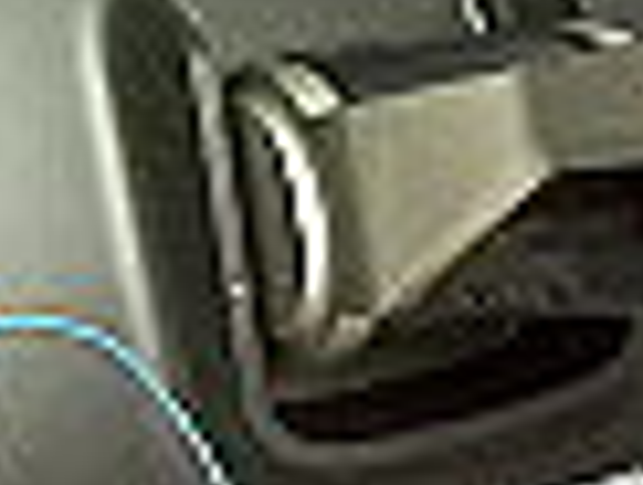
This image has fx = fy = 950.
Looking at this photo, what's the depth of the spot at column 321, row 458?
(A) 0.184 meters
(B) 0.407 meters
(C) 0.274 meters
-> (B)
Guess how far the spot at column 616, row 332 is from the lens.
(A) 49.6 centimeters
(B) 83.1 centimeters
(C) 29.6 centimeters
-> (A)
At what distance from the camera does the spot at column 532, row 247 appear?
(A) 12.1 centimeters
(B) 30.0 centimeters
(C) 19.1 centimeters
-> (B)
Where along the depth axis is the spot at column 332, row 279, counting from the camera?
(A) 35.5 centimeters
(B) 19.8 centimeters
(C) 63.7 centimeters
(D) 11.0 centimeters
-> (A)
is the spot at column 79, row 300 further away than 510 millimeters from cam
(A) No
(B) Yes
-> (A)
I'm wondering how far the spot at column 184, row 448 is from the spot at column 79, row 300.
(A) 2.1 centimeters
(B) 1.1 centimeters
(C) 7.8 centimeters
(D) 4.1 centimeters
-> (C)
